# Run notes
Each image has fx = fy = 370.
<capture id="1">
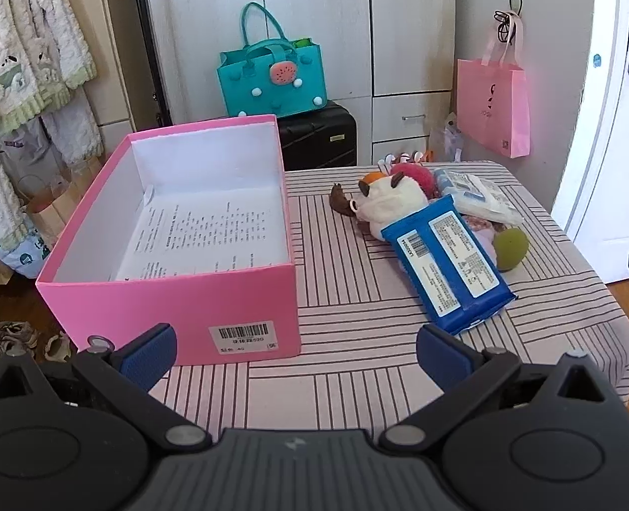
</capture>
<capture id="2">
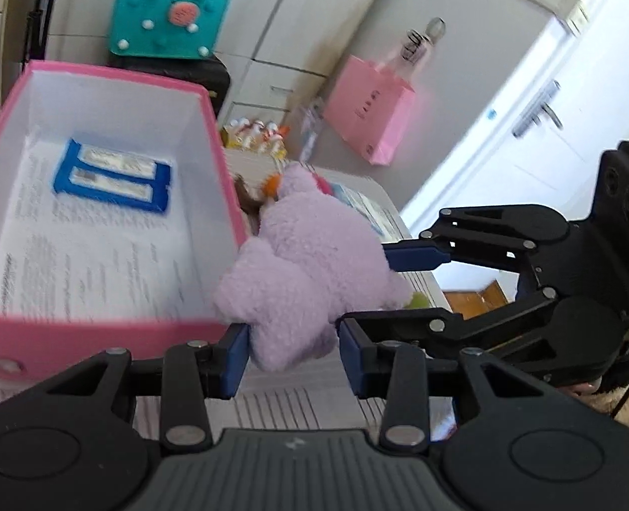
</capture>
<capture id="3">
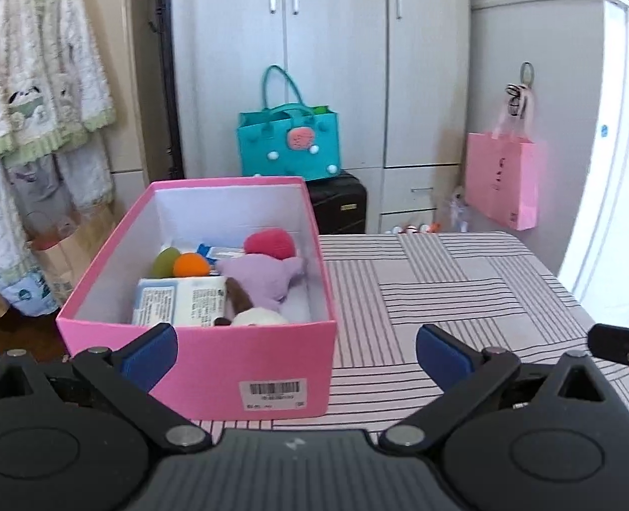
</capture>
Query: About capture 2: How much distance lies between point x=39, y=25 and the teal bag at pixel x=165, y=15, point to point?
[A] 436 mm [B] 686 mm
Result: A
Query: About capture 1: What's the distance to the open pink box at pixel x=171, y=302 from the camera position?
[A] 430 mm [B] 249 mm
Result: B
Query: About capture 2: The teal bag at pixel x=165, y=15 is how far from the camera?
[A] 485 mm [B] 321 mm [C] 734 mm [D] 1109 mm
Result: C
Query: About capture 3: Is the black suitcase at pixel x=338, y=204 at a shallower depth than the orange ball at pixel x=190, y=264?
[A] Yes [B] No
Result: B
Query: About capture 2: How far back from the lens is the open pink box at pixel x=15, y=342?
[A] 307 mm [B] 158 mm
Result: B
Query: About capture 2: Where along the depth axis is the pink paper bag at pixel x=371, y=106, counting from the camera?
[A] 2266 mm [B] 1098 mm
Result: B
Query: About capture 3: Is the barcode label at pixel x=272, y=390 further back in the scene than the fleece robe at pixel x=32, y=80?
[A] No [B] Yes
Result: A
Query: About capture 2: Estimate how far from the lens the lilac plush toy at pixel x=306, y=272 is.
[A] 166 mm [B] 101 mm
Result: A
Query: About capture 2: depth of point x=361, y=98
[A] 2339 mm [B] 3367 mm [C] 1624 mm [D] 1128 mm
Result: D
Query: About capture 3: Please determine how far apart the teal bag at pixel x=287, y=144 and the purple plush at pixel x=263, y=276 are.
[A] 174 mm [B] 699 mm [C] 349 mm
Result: B
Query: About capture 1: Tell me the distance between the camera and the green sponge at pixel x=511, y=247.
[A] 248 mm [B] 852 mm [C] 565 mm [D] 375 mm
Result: D
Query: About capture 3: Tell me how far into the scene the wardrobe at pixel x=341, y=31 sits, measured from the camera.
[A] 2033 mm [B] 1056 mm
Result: B
